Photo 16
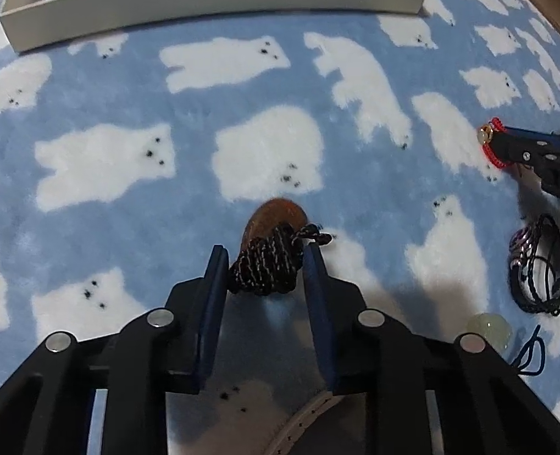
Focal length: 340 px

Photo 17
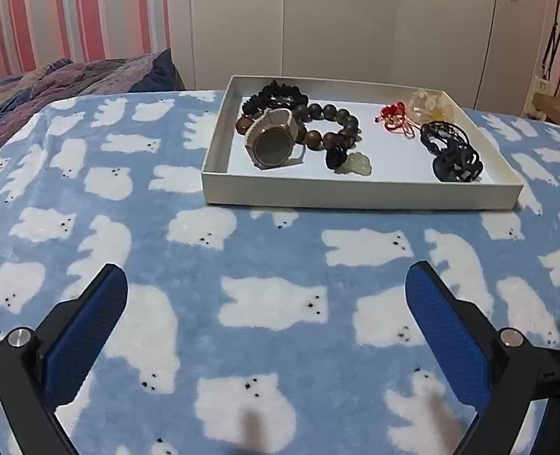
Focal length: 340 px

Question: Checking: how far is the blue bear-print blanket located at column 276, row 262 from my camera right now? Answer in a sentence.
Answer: The blue bear-print blanket located at column 276, row 262 sits about 26.1 cm away.

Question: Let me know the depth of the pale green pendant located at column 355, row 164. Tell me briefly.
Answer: About 34.1 cm.

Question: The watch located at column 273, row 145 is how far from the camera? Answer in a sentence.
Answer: It's 32.8 cm away.

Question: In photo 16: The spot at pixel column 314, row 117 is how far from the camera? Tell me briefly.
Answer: Estimated at 17.7 cm.

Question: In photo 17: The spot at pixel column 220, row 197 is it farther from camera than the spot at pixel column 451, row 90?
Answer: No.

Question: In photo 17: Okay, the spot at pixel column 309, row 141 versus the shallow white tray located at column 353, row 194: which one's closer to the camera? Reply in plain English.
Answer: Should be the shallow white tray located at column 353, row 194.

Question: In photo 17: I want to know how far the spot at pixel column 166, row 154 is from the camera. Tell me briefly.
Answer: Around 35.0 cm.

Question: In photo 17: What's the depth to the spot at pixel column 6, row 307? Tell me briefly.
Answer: Estimated at 19.5 cm.

